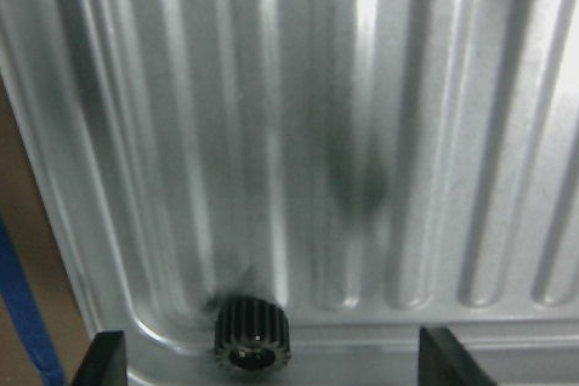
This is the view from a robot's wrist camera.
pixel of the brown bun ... not in the image
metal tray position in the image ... column 323, row 97
